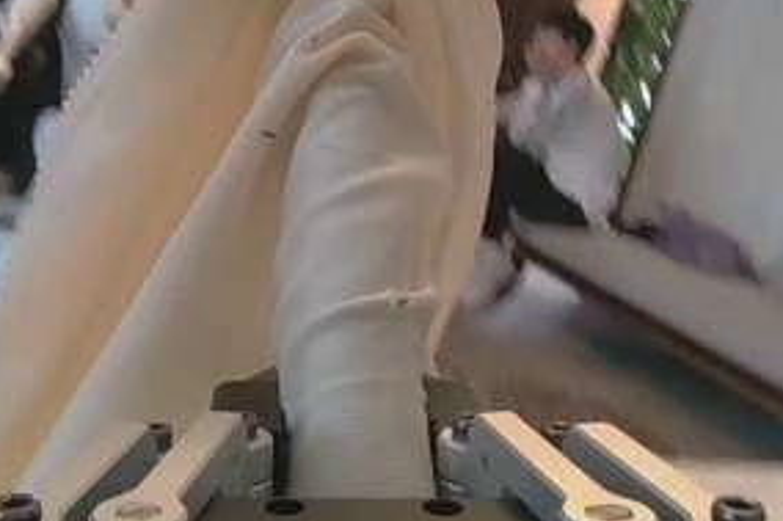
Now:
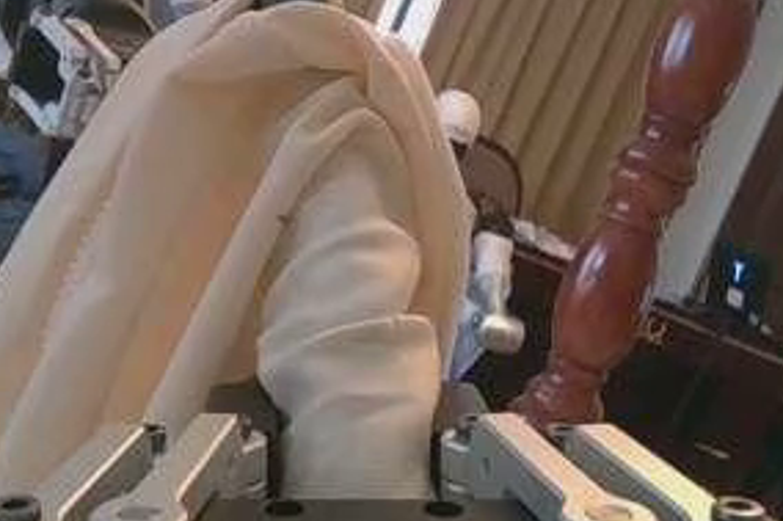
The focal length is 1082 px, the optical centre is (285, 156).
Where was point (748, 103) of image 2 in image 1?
out of view
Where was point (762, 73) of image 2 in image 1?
out of view
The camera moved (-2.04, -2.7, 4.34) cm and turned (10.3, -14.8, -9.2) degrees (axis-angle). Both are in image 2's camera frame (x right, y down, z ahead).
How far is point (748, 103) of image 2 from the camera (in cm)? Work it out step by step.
In image 1: out of view, so can't triangulate
Estimated depth ≈ 472.0 cm
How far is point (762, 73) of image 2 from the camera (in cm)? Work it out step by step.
In image 1: out of view, so can't triangulate
Estimated depth ≈ 472.2 cm
